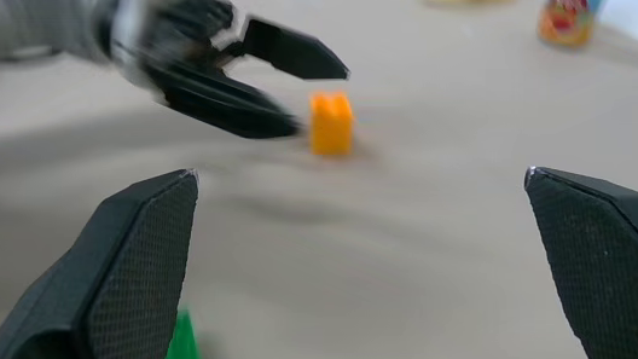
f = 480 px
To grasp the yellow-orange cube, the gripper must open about 31 mm.
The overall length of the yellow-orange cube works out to 46 mm.
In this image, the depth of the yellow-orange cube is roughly 351 mm.
